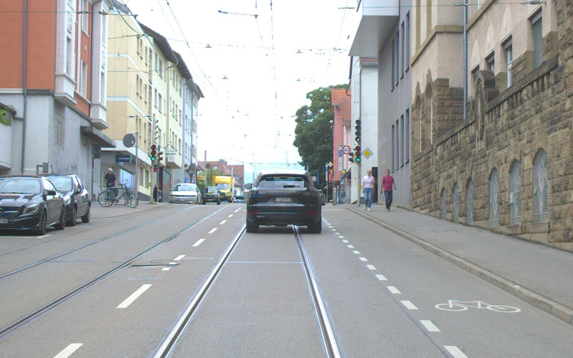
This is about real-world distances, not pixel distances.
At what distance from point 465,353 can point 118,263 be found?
35.1ft

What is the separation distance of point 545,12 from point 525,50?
2622mm

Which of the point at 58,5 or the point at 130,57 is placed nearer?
the point at 58,5

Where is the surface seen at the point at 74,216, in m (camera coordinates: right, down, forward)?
(-5.53, 0.96, 32.35)

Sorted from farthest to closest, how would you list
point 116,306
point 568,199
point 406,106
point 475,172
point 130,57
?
point 130,57 > point 406,106 > point 475,172 > point 568,199 > point 116,306

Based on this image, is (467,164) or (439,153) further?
(439,153)

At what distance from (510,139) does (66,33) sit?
1051 inches

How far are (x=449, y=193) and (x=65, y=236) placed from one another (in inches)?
681

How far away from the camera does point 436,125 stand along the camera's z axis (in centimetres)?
4581

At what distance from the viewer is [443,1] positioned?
43935 millimetres

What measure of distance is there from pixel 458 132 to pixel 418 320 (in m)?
26.9

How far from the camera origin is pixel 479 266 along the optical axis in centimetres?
2037

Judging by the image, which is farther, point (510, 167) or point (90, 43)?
point (90, 43)

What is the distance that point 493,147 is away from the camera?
33034 mm

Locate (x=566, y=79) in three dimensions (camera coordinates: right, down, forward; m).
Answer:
(5.51, -1.95, 24.39)

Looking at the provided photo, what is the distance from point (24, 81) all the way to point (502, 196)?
84.6 ft

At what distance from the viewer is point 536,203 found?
27034 mm

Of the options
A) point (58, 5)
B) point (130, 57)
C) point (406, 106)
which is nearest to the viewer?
point (58, 5)

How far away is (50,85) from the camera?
51339 millimetres

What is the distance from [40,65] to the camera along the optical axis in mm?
51366

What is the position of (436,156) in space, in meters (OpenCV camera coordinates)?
(5.51, -0.80, 45.61)

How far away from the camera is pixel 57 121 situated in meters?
51.4

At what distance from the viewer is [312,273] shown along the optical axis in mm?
19315
